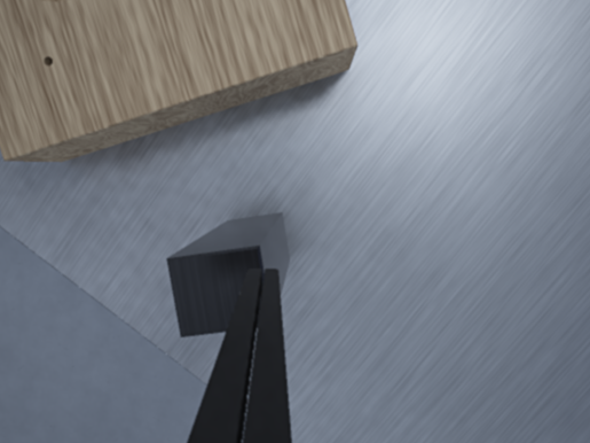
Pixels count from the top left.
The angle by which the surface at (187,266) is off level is 0°.
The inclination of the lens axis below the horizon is 81°.
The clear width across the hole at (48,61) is 4 millimeters.
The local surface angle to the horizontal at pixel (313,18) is 0°.
